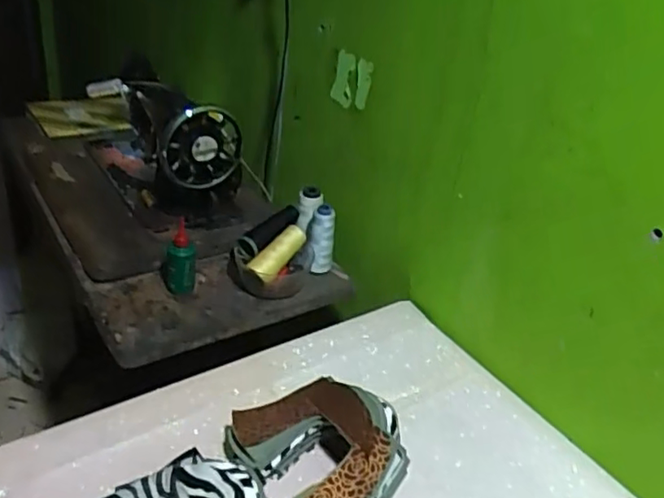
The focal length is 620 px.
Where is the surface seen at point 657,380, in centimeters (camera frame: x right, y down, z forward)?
(34.0, 13.7, 65.2)

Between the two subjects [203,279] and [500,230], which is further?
[203,279]

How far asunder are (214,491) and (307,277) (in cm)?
43.7

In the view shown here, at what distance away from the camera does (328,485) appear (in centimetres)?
61.4

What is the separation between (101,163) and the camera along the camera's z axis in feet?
3.746

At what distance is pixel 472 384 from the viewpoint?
81.1 centimetres

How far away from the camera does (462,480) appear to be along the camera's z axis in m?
0.704

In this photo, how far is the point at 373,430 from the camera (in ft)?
2.099

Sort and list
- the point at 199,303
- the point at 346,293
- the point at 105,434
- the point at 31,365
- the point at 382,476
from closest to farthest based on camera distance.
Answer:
1. the point at 382,476
2. the point at 105,434
3. the point at 199,303
4. the point at 346,293
5. the point at 31,365

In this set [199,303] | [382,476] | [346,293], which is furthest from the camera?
[346,293]

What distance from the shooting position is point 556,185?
68.5cm

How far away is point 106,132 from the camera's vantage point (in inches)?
48.77

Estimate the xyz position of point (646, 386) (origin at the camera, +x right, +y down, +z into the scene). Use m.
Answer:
(0.334, 0.146, 0.663)

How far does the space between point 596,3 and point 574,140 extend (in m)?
0.134

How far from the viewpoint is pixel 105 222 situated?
3.284 feet

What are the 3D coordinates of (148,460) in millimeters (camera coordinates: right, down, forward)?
(-204, 234, 683)

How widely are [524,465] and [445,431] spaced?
0.096 meters

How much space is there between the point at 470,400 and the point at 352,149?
24.80 inches

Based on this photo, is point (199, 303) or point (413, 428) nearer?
point (413, 428)

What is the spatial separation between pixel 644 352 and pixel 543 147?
240 mm

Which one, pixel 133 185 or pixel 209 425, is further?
pixel 133 185

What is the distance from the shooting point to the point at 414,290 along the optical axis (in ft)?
3.161

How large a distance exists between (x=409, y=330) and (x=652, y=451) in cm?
33.6
